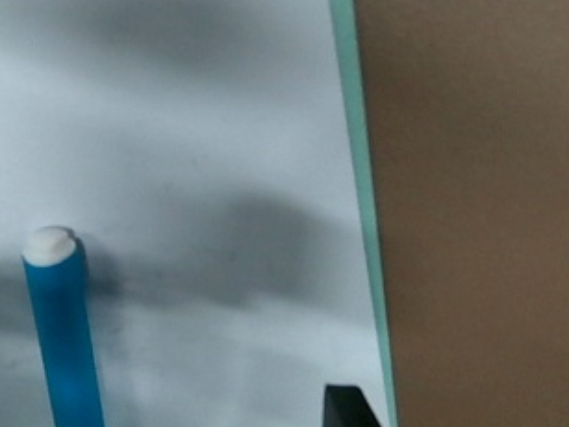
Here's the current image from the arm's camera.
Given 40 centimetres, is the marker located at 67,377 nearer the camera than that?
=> Yes.
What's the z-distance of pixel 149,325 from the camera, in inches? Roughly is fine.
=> 9
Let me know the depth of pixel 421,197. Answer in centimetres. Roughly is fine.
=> 22
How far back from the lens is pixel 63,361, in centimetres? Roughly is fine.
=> 21
